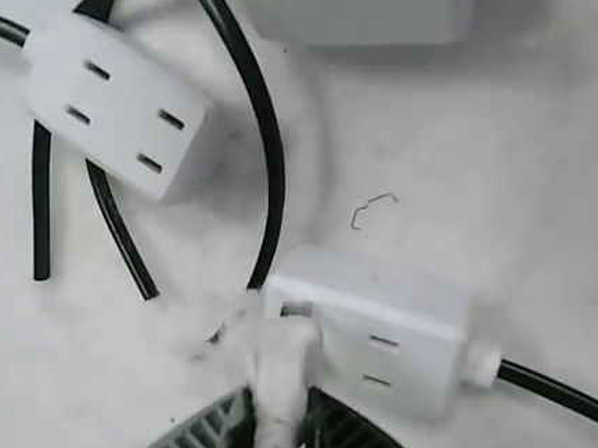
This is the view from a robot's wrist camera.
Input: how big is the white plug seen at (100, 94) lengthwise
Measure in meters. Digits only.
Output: 0.058
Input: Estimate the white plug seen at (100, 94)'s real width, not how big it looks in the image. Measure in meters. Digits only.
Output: 0.030
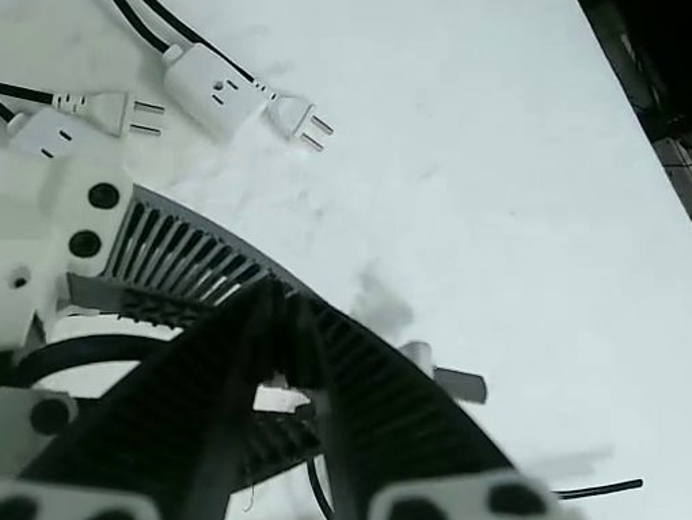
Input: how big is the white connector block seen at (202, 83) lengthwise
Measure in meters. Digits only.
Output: 0.047
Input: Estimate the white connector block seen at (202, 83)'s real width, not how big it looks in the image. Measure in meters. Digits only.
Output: 0.031
